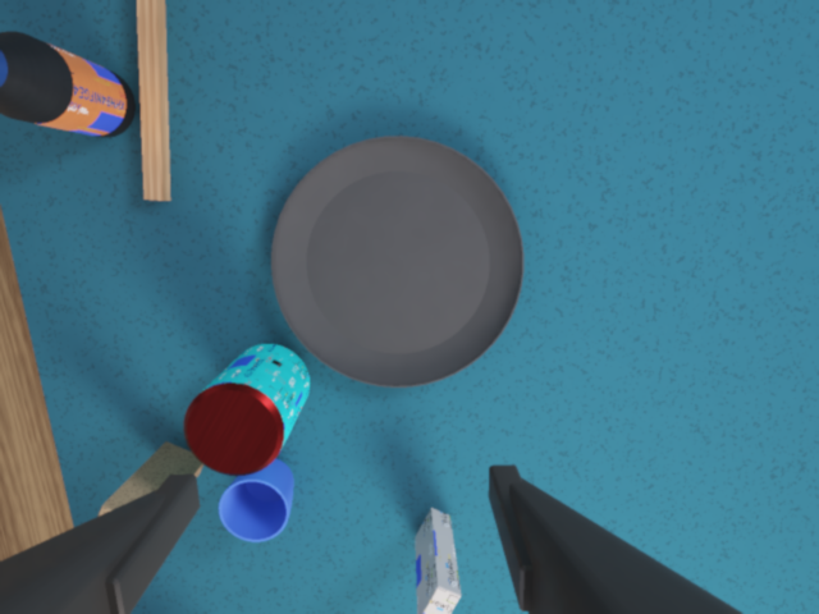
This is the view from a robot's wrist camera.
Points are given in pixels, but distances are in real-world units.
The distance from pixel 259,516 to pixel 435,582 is 7.1 inches.
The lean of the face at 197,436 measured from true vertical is 90 degrees.
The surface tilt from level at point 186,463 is 90 degrees.
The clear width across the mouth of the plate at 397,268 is 8.5 inches.
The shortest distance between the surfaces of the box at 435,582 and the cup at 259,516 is 5.0 inches.
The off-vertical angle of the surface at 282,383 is 0 degrees.
